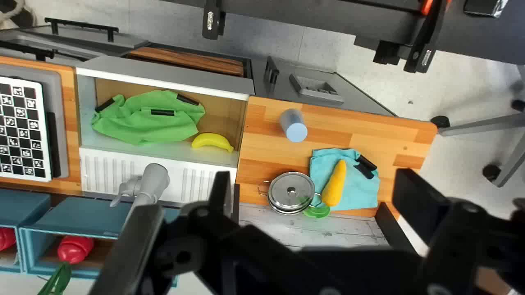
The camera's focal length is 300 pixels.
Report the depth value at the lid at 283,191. 65.7cm.
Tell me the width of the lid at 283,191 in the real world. 10.1cm.
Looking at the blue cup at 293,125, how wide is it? 4.1cm.
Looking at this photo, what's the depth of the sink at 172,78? 61.7cm.
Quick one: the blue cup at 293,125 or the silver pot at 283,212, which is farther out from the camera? The silver pot.
